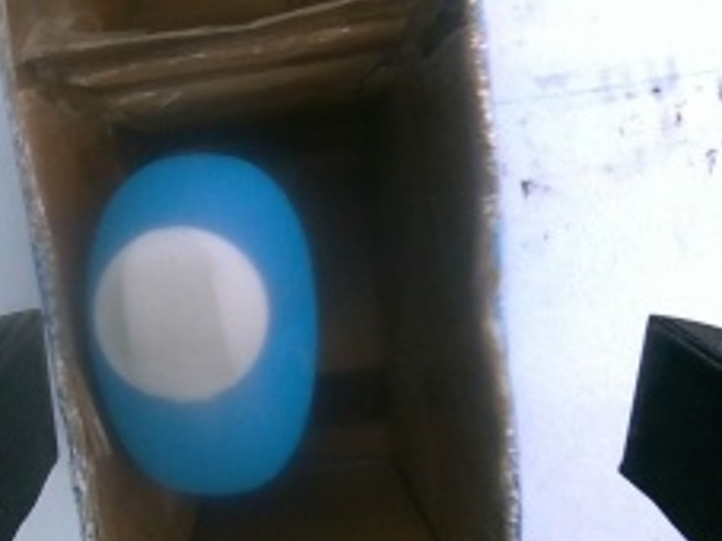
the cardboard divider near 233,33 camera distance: 16 cm
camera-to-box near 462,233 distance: 17 cm
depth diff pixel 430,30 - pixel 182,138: -9 cm
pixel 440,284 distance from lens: 20 cm
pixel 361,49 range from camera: 20 cm
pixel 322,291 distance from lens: 32 cm
